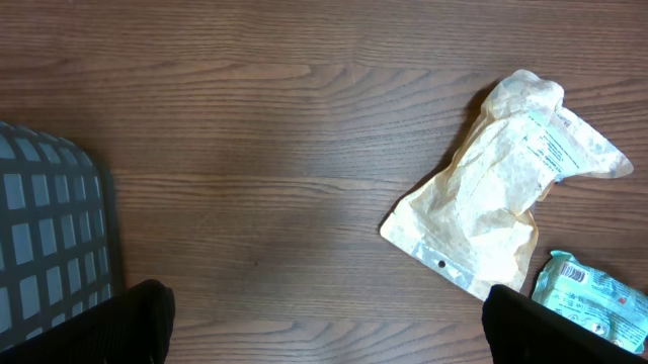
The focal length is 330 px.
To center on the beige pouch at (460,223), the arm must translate right.
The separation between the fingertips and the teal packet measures 14.9 in.
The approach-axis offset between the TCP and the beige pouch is 8.2 in.
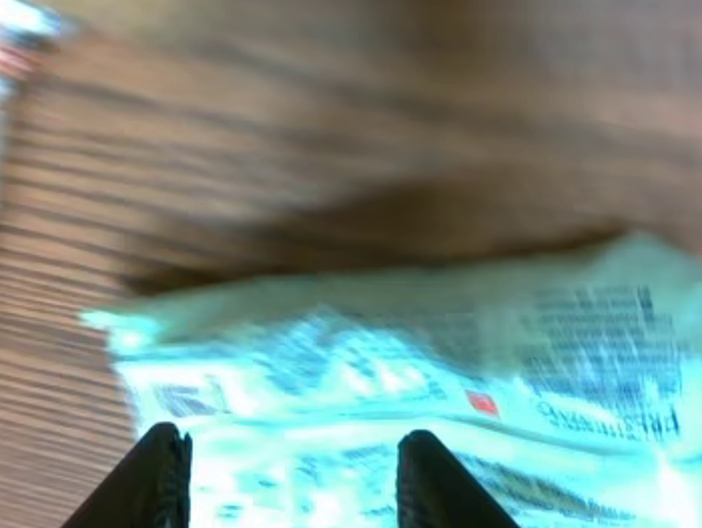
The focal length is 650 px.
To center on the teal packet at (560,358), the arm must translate right.
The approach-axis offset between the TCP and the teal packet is 0.6 in.
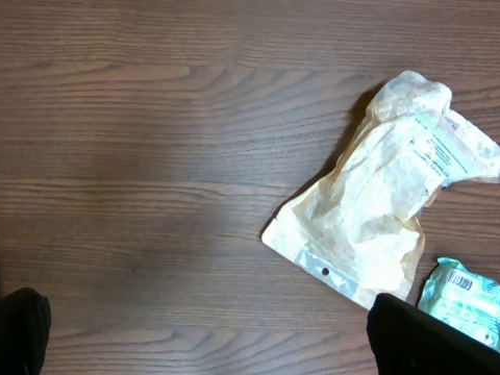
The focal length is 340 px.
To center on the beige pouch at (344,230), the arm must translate right.
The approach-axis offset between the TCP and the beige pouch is 8.2 in.
